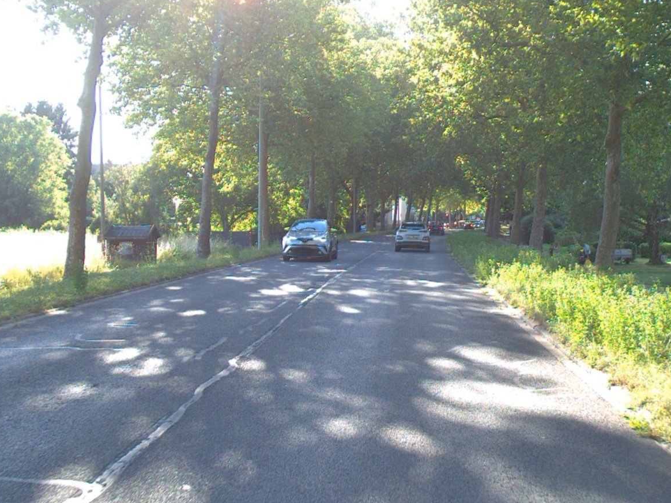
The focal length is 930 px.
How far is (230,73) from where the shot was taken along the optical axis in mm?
31436

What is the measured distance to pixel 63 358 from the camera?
10290mm

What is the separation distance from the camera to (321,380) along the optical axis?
357 inches

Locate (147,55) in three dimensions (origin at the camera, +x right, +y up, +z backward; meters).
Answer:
(-6.44, 6.45, -32.48)

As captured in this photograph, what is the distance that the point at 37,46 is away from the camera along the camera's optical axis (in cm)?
2421

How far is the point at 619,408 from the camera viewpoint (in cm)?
783

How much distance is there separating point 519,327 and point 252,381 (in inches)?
239

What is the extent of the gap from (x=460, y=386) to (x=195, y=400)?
2482mm

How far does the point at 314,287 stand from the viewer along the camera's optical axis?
69.7ft

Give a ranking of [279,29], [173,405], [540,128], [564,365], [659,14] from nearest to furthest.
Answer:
[173,405]
[564,365]
[659,14]
[540,128]
[279,29]

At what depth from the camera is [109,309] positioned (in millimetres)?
15821

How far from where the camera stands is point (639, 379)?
27.9ft

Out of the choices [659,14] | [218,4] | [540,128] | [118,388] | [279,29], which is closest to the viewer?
[118,388]

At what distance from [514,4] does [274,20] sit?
38.7 feet

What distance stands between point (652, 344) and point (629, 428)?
2729 millimetres

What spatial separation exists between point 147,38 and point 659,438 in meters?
23.7

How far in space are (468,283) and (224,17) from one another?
42.1 ft

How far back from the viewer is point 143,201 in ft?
262

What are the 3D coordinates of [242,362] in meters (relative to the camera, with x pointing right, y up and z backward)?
(-0.98, -1.13, -10.10)

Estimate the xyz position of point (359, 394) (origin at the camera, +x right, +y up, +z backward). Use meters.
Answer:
(0.22, -1.21, -8.31)

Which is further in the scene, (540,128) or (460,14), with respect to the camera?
(540,128)

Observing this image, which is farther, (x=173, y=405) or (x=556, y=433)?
(x=173, y=405)

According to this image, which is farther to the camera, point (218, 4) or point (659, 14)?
point (218, 4)
